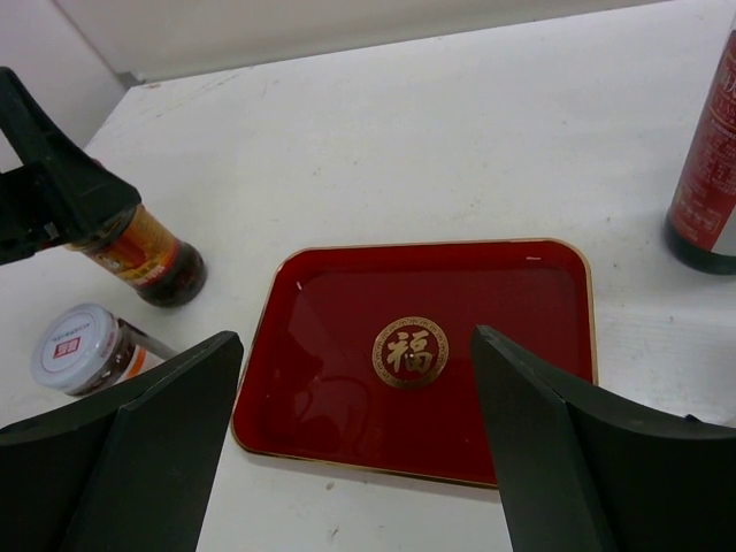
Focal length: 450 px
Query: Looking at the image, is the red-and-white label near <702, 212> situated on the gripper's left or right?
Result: Right
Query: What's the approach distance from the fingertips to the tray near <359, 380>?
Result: Roughly 73 mm
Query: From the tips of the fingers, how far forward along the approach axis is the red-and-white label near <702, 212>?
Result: Roughly 110 mm
